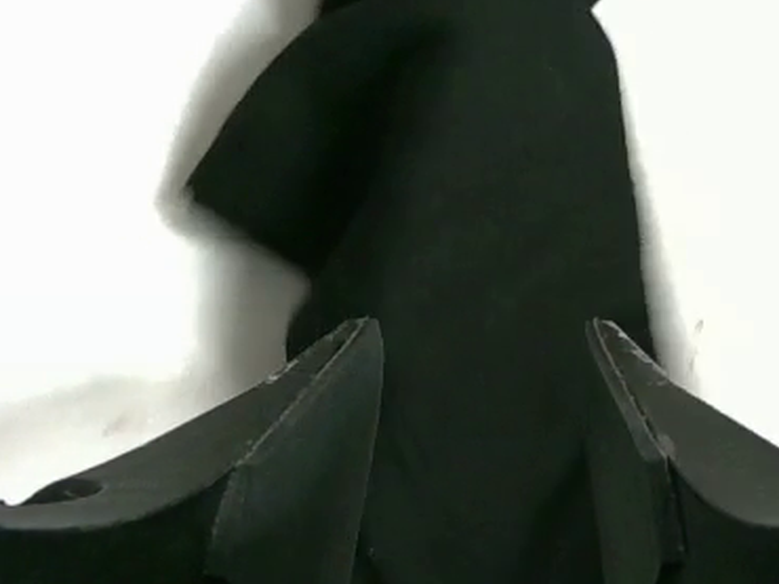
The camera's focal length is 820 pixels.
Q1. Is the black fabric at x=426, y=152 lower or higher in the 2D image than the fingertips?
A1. In the 2D image, the black fabric at x=426, y=152 appears higher than the fingertips.

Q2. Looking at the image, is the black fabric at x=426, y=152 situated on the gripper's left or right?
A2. For the black fabric at x=426, y=152, it's left.

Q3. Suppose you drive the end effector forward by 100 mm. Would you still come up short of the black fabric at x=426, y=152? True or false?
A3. False

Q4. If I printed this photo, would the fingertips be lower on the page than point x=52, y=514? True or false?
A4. False.

